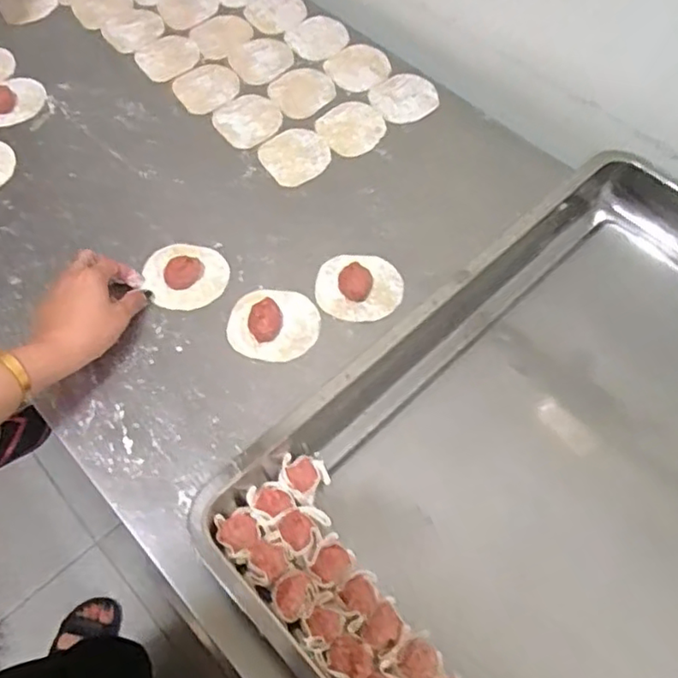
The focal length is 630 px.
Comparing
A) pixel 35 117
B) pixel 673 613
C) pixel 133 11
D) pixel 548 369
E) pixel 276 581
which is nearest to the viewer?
pixel 276 581

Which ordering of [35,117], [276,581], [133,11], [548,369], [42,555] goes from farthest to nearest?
[42,555] > [133,11] > [35,117] > [548,369] > [276,581]

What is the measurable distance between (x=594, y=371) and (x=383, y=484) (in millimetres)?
237

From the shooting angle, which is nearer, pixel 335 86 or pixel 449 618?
pixel 449 618

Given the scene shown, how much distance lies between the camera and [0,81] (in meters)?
0.71

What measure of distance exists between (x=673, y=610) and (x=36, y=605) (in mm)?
1050

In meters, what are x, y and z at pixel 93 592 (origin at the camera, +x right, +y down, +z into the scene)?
(-0.459, 0.473, 1.139)

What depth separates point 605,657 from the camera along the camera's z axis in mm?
485

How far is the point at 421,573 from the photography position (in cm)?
49.6

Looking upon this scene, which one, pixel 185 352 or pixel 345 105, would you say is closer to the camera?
pixel 185 352

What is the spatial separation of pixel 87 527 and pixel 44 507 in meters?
0.10

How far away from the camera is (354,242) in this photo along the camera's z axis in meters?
0.65

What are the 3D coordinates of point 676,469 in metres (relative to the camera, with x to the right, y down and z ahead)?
(0.284, 0.111, 0.573)

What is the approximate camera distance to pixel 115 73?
0.74m

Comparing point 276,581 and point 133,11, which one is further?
point 133,11

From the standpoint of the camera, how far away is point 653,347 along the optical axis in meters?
0.64

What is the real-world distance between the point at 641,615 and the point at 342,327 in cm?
32.3

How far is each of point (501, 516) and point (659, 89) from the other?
0.46 meters

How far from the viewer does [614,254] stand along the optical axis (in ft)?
2.23

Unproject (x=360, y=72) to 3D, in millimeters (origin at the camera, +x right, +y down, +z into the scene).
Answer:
(24, -327, 773)

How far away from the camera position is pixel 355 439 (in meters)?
0.54

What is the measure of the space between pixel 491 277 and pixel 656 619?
0.30 metres

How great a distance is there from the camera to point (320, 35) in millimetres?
792
